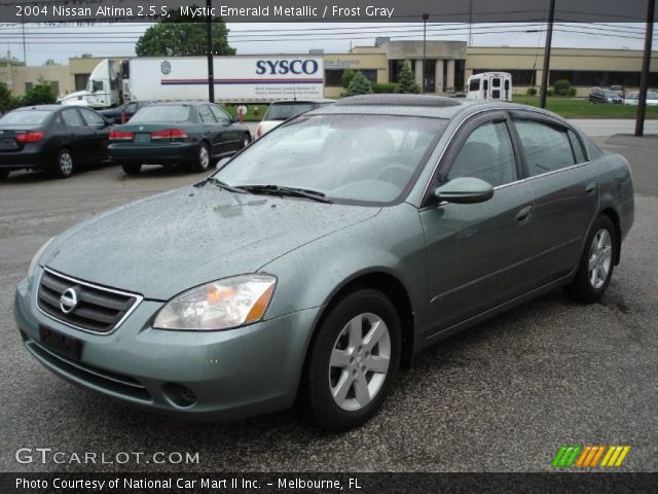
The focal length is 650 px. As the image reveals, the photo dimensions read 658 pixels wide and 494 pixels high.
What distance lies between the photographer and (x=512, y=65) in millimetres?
79062

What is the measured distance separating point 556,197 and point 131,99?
124ft

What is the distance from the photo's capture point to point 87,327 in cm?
276

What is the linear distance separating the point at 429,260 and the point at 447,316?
40 cm

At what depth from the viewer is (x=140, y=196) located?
10727mm

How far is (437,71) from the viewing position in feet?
243

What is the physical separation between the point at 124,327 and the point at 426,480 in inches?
55.4

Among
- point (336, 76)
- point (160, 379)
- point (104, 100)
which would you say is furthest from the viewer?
point (336, 76)

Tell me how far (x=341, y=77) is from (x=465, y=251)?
231 ft

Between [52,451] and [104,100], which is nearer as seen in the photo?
[52,451]

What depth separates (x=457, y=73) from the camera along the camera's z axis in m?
76.5

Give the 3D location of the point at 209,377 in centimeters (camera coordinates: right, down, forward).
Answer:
(-48, 52, 257)

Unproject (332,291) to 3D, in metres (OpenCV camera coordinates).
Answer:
(0.02, 0.20, 2.83)

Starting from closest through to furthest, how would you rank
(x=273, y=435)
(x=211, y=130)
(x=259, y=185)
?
(x=273, y=435)
(x=259, y=185)
(x=211, y=130)

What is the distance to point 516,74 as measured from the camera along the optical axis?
262 ft

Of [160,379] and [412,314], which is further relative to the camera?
[412,314]

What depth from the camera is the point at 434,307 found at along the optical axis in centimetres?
347

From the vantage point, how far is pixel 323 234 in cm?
301

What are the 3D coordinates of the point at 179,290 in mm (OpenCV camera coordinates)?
(-620, 181, 2678)

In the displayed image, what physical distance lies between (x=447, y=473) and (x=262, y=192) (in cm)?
185

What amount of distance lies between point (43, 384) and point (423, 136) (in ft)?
8.48

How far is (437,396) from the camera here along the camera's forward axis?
3475mm

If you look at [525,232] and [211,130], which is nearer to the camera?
[525,232]
